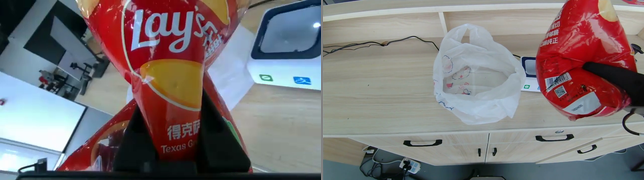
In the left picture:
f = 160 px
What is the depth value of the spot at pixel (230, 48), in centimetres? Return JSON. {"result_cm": 28.6}
